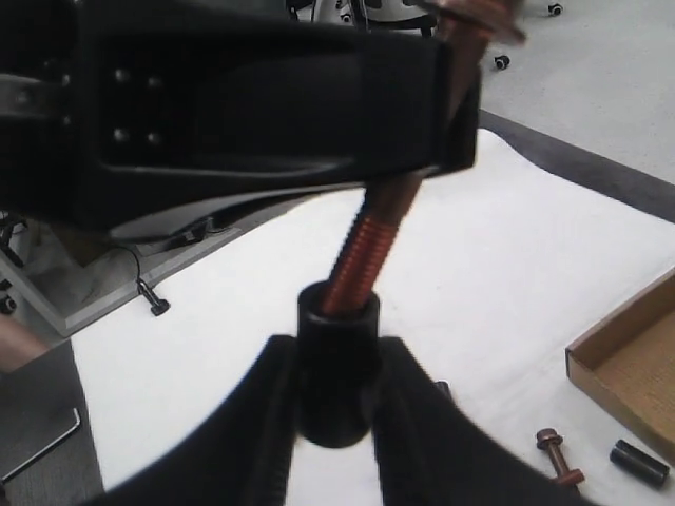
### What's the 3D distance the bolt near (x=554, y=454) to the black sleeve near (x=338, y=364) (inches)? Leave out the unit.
13.6

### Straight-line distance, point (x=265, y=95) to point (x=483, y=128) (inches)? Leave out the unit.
27.5

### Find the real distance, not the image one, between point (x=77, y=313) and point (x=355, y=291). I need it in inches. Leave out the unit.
84.2

